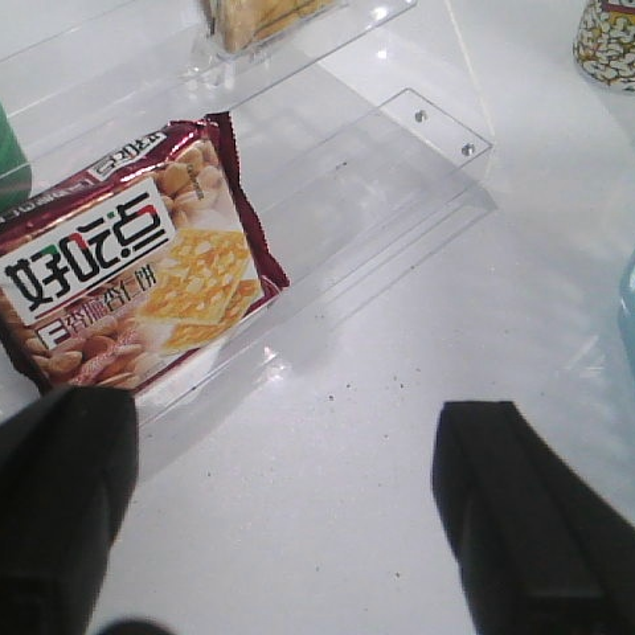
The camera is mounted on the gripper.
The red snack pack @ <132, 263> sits 31 centimetres from the camera.
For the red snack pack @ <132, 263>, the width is 14 centimetres.
